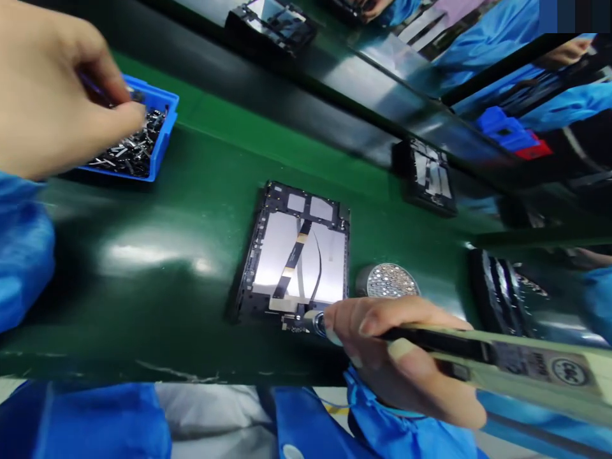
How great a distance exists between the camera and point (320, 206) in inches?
12.80

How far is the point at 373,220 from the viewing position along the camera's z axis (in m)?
0.437

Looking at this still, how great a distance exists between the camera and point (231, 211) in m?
0.258

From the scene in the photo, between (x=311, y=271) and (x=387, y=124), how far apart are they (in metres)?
0.571

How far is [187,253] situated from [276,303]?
0.127 m

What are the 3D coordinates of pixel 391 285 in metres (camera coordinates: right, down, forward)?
(0.128, 0.119, 0.383)

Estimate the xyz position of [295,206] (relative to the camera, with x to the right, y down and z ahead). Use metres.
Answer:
(-0.016, -0.044, 0.295)

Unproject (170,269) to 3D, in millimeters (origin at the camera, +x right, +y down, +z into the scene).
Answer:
(-148, 60, 192)

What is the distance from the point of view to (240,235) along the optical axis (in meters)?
0.251

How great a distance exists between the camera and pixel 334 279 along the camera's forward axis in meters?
0.298

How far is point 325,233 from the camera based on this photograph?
1.025 feet

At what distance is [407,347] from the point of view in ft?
0.379

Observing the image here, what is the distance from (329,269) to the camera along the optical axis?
0.976 feet

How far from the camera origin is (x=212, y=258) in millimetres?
219
